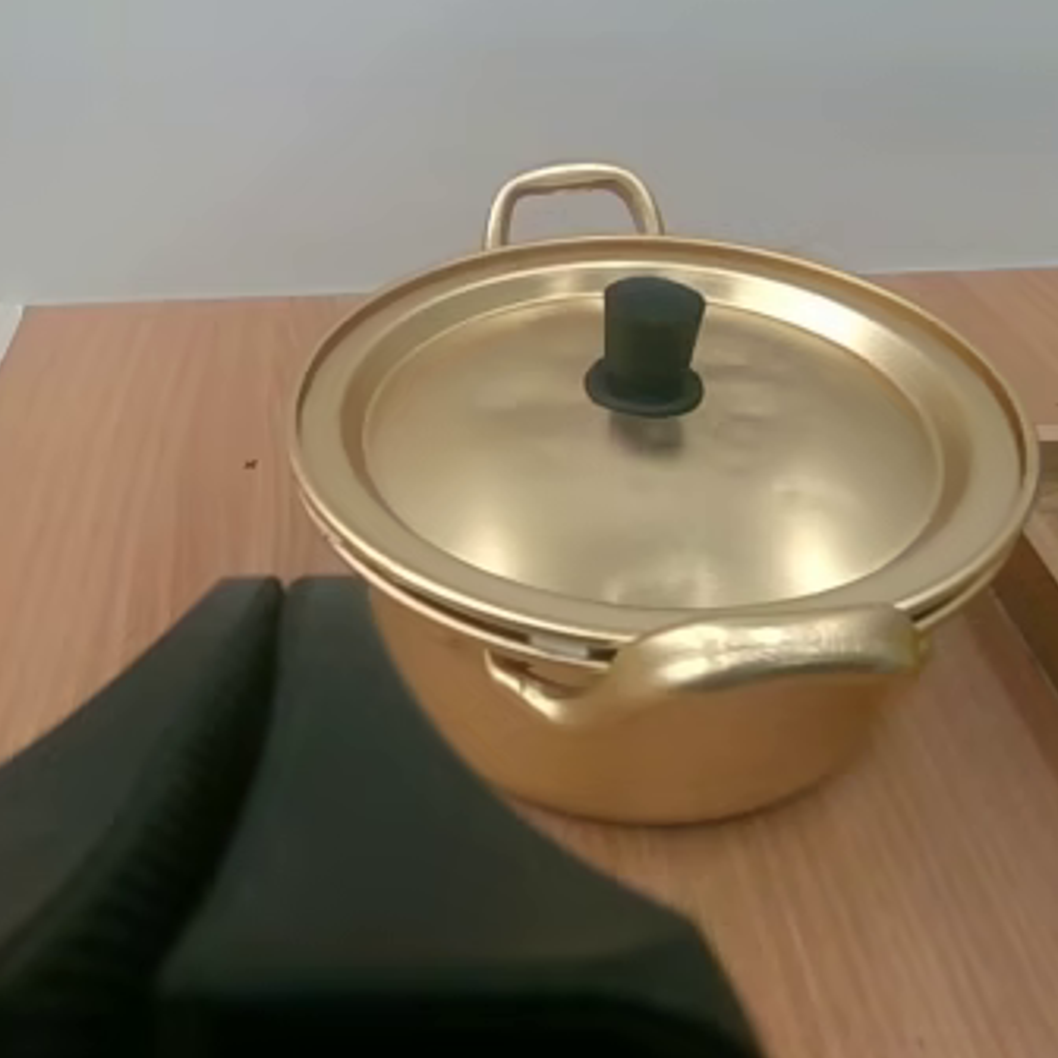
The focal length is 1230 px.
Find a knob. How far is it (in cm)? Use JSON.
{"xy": [643, 341], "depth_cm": 27.1}
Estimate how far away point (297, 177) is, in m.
0.47
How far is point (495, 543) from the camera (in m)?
0.25
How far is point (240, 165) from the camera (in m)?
0.47
